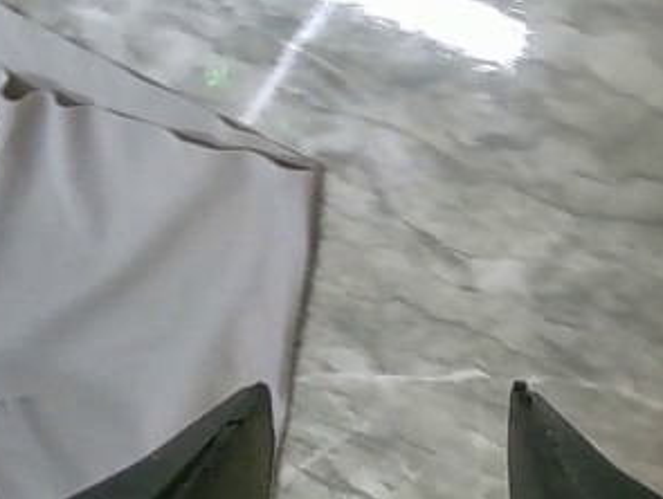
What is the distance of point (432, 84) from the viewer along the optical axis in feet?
0.620

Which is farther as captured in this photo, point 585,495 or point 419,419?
point 419,419

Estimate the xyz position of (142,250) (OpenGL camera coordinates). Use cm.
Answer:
(-5.2, -0.1, -25.5)

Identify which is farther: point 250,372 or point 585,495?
point 250,372

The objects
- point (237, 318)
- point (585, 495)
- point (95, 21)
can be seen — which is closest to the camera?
point (585, 495)

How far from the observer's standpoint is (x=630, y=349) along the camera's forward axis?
193 millimetres

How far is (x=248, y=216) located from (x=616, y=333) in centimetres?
9.7

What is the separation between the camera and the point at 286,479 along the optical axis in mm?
271

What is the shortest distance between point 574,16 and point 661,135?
0.029 m

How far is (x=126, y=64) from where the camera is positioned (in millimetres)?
228

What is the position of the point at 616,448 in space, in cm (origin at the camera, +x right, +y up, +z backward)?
(6.9, -4.8, -20.7)

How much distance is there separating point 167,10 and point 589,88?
101 millimetres

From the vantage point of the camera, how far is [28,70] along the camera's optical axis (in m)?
0.245

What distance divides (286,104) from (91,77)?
0.058 meters

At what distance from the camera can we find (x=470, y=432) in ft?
0.747

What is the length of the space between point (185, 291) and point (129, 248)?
0.80 inches

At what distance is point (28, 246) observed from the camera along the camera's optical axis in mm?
279

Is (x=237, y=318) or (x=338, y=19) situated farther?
(x=237, y=318)

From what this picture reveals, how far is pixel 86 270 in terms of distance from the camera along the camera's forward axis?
27.1 centimetres

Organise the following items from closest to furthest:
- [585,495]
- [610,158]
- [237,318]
[585,495] → [610,158] → [237,318]

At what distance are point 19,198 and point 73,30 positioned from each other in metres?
0.062

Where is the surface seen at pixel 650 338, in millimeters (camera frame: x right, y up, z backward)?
(71, -20, -190)

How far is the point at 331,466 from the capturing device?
0.850ft
